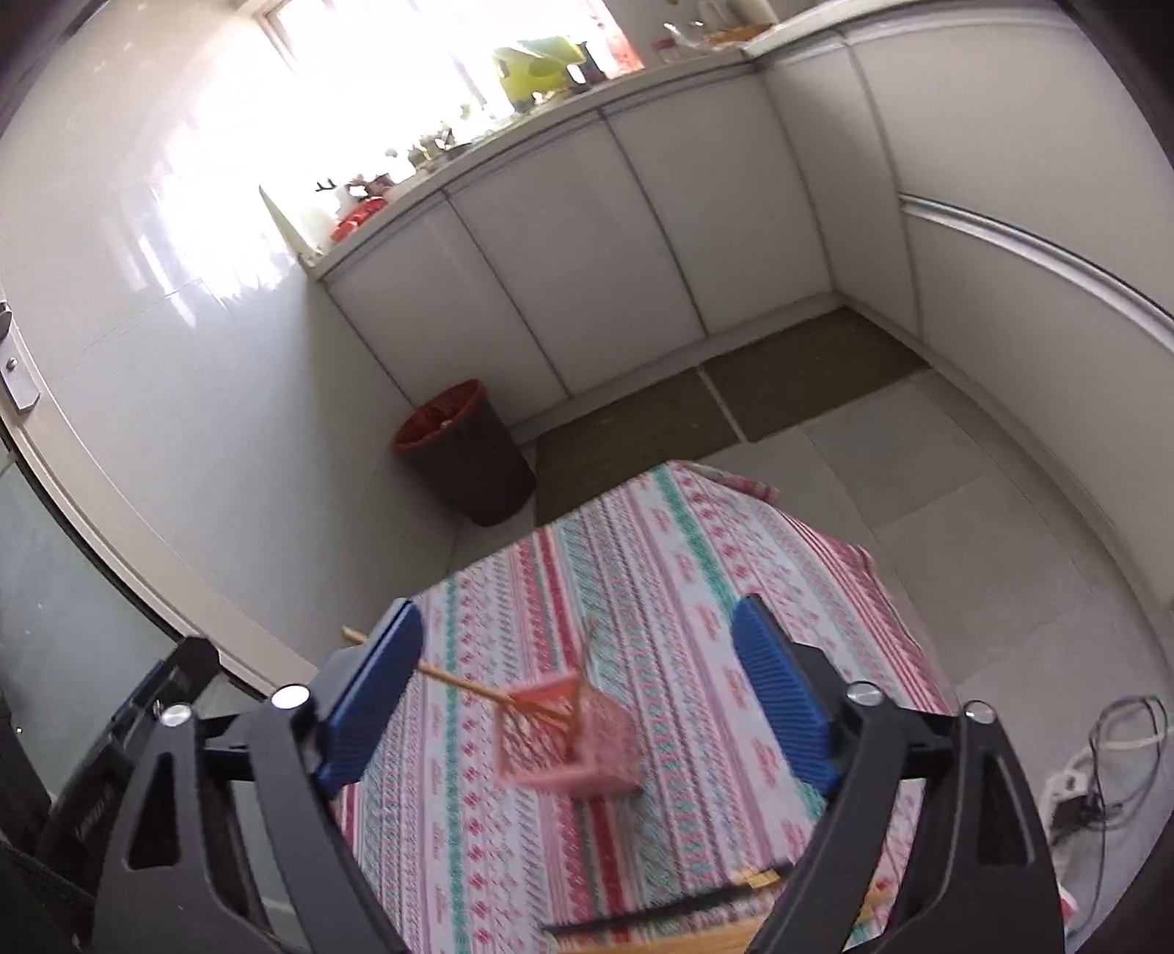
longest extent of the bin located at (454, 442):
36.5 cm.
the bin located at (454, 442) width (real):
22.4 cm.
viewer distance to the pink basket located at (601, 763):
24.9 cm.
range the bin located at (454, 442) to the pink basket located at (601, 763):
80.3 cm.
